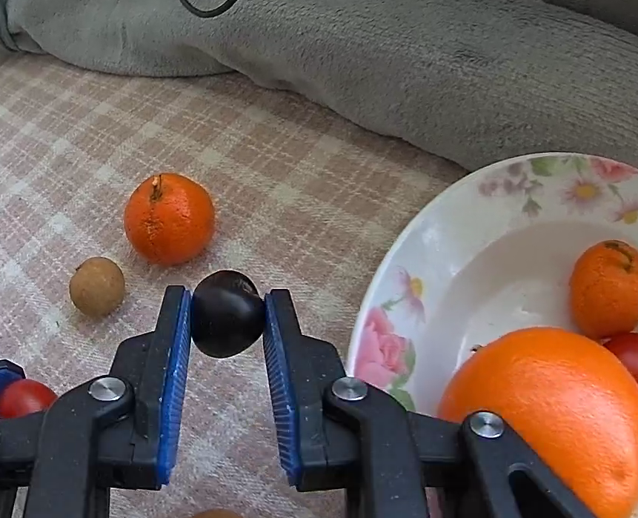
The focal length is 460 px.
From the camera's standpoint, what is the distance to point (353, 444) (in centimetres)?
7.7

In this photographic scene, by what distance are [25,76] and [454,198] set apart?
346mm

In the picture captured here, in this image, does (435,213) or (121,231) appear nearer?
(435,213)

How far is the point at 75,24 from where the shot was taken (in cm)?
27.1

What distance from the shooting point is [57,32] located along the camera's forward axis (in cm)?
27.8

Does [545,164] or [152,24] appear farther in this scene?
[152,24]

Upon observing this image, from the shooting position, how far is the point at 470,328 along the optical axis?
0.547 feet

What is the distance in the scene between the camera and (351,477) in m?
0.07

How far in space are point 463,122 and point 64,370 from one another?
0.676 ft

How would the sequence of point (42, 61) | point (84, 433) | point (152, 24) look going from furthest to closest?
point (42, 61) > point (152, 24) > point (84, 433)

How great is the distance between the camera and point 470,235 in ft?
0.56

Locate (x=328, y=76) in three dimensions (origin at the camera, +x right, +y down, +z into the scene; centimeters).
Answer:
(0.7, -8.6, 20.6)

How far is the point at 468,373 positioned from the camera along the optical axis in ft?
0.40

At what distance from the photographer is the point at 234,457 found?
0.523 ft

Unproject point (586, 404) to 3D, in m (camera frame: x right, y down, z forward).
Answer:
(0.068, 0.038, 0.096)

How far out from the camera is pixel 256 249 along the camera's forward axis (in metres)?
0.20

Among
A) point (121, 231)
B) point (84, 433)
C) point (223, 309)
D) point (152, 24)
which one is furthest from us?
point (152, 24)

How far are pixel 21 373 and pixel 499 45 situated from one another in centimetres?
22.7

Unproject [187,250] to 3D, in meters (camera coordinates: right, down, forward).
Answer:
(-0.055, -0.003, 0.187)

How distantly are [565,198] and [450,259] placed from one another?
0.06 meters

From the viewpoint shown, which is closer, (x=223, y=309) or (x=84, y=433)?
(x=84, y=433)
